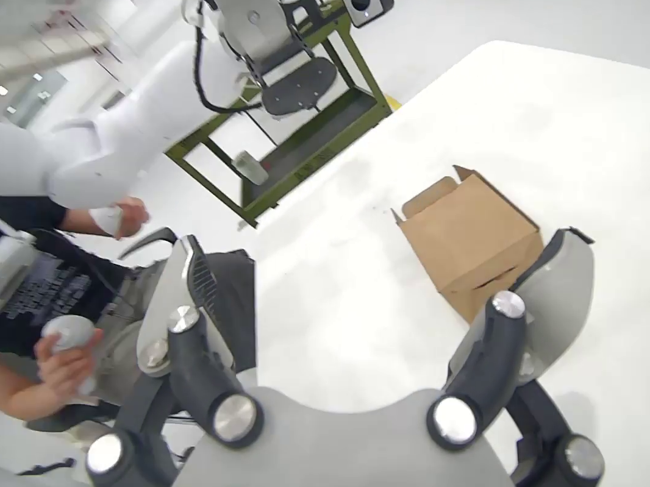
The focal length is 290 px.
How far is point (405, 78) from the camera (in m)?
2.16
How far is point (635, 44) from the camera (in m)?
1.13
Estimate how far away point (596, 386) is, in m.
0.18
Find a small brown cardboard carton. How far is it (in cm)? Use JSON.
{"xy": [472, 239], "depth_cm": 22.9}
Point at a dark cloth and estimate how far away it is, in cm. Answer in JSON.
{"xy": [65, 282], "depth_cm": 58.4}
